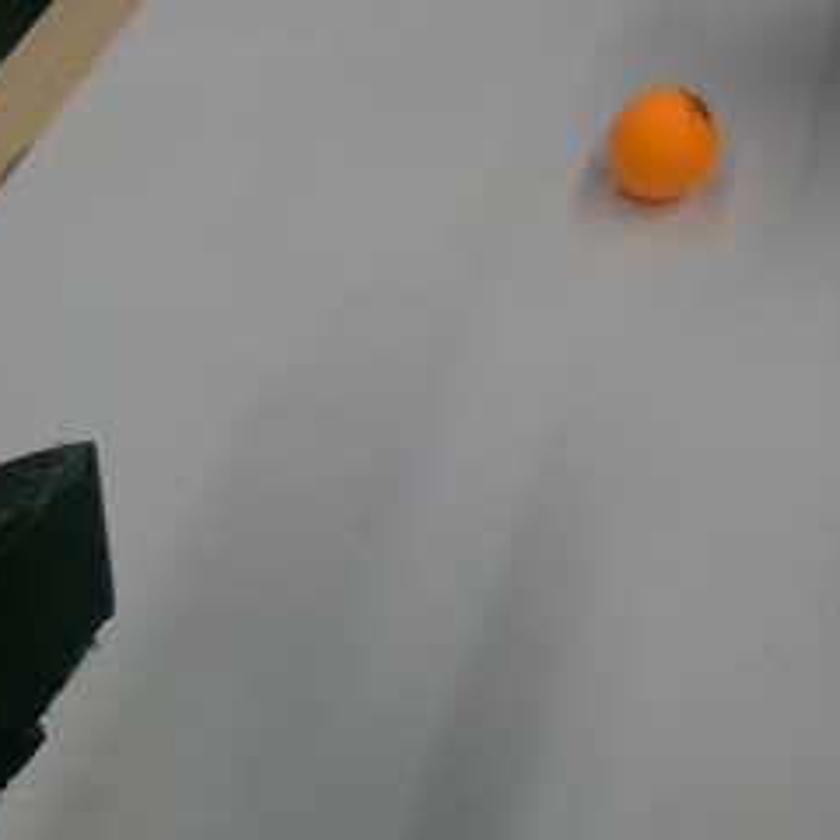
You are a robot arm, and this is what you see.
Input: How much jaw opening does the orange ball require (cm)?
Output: The orange ball: about 4 cm.
